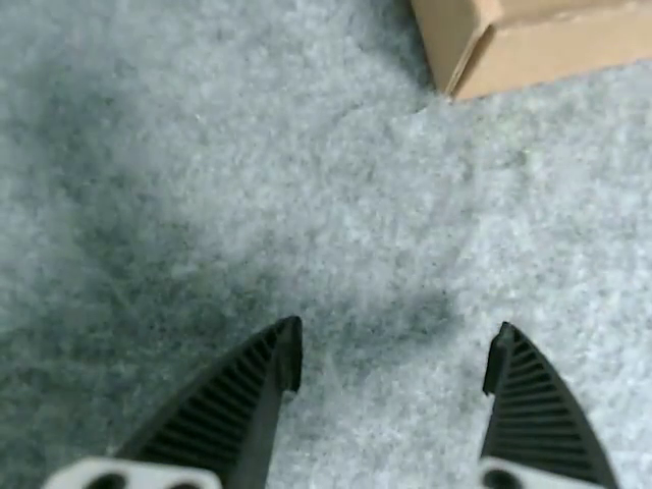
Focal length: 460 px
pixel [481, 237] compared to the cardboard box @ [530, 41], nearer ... the cardboard box @ [530, 41]
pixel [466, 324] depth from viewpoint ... 13.3 cm
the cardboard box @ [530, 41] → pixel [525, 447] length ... 9.4 cm
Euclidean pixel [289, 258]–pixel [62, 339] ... 6.7 cm
